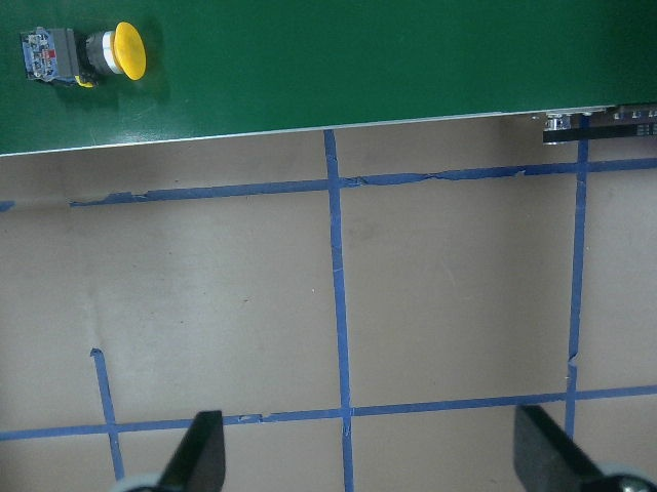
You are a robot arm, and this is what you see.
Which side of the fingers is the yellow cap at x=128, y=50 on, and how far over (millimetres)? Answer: 158 mm to the left, approximately.
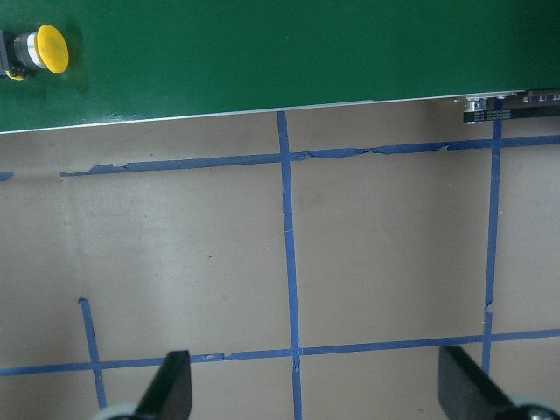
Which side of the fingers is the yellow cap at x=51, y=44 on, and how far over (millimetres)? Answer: 208 mm to the left, approximately.
